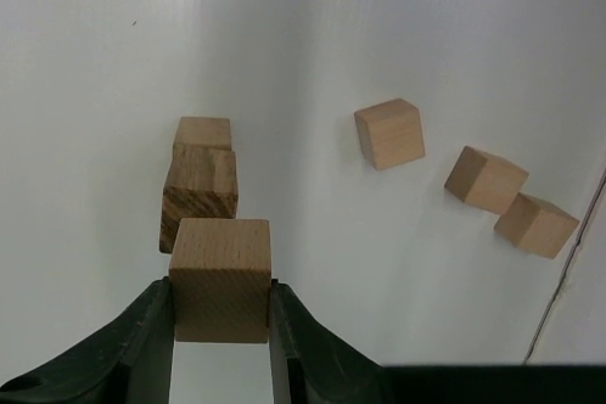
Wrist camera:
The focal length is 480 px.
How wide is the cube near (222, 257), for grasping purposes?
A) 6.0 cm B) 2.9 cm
B)
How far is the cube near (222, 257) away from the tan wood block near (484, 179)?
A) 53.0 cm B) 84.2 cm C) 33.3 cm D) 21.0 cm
D)
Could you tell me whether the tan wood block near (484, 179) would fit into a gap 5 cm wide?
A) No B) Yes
B)
